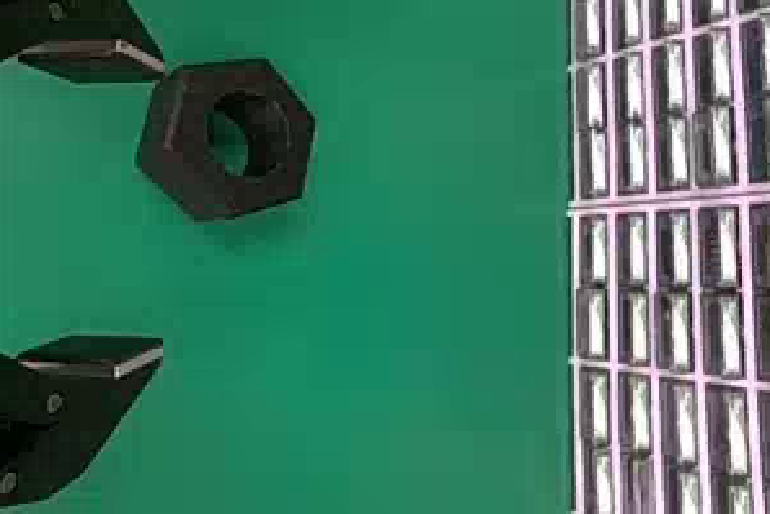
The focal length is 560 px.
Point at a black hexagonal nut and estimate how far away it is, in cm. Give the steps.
Location: (241, 91)
Opposite edges: (139, 147), (314, 134)
Span in the image = sqrt((314 - 139)**2 + (147 - 134)**2) = 175 px
Physical span ~ 9.8 cm
Distance = focal length * physical span / span in the image = 560 * 9.8 / 175 = 31.4 cm
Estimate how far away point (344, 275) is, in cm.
41.6
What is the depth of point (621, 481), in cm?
54.9
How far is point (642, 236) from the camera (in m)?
0.56
